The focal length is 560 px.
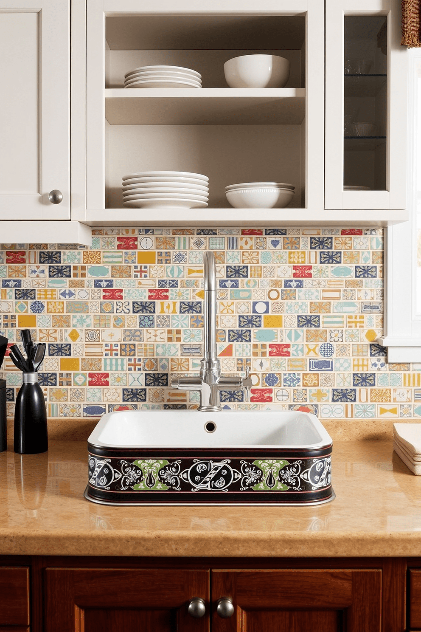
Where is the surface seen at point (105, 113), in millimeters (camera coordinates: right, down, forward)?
(-287, -557, 1550)

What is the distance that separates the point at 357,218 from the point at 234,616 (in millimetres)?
944

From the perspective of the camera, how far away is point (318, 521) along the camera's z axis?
1144mm

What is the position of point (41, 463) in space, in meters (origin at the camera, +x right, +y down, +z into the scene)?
(-0.46, 0.40, 1.52)

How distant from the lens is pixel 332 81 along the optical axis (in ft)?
4.58

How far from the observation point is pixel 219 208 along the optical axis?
149cm

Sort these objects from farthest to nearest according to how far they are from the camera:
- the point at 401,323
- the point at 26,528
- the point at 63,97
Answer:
1. the point at 401,323
2. the point at 63,97
3. the point at 26,528

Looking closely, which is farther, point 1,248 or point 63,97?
point 1,248

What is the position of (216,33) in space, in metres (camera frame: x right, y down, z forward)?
(0.02, -0.78, 1.56)

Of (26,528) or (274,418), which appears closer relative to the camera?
(26,528)

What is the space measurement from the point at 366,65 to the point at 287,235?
1.70 feet

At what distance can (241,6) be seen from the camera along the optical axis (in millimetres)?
1404

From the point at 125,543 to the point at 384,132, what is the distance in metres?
1.13

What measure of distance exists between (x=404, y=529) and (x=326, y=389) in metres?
0.68

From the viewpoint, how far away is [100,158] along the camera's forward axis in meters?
1.42

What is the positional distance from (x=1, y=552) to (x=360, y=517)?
720 mm

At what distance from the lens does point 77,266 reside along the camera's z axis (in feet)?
5.75

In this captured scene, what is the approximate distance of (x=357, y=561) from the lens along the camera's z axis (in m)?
1.12

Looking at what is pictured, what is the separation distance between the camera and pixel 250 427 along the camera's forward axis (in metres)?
1.61

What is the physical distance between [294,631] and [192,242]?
108 cm

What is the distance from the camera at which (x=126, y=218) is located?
56.3 inches

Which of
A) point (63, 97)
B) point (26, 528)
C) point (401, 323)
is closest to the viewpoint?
point (26, 528)

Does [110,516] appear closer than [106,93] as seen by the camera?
Yes
